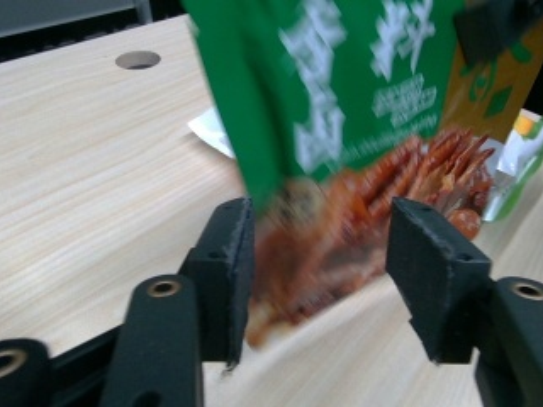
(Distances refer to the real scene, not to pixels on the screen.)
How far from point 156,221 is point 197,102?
15.6 centimetres

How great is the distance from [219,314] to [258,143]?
6.3 cm

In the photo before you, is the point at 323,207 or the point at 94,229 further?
the point at 94,229

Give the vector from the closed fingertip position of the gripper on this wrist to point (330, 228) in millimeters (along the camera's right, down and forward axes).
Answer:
(8, 2, 34)

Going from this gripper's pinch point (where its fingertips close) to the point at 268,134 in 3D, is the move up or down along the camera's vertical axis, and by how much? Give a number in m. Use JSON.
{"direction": "up", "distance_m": 0.030}

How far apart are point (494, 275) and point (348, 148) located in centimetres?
17.2

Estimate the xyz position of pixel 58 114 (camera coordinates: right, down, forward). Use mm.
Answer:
(-197, -83, 350)

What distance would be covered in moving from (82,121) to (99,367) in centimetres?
33.0

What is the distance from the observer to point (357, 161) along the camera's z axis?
0.14 metres

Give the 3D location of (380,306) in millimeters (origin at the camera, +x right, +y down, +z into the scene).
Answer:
(67, 63, 223)

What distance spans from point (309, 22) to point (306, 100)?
2.4cm

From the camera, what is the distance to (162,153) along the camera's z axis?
317mm

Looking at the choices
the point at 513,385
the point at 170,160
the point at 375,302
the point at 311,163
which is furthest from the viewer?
the point at 170,160

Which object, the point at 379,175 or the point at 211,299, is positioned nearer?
the point at 211,299

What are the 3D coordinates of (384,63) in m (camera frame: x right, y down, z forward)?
(0.041, -0.051, 0.131)

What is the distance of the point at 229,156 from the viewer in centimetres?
31.2

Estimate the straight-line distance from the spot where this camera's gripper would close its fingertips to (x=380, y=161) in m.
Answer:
0.05

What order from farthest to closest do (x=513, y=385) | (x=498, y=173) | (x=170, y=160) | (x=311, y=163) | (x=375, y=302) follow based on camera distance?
1. (x=170, y=160)
2. (x=498, y=173)
3. (x=375, y=302)
4. (x=311, y=163)
5. (x=513, y=385)

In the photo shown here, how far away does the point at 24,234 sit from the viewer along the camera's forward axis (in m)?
0.25

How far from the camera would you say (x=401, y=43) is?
13.0cm

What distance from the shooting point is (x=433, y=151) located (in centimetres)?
16.7

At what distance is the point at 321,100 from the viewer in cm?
12.6

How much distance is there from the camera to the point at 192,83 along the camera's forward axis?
1.302 ft

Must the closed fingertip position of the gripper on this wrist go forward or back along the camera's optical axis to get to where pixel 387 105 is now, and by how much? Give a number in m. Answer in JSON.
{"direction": "forward", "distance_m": 0.028}

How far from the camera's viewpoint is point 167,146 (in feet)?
1.06

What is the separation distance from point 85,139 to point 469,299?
1.089 feet

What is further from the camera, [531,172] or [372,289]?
[531,172]
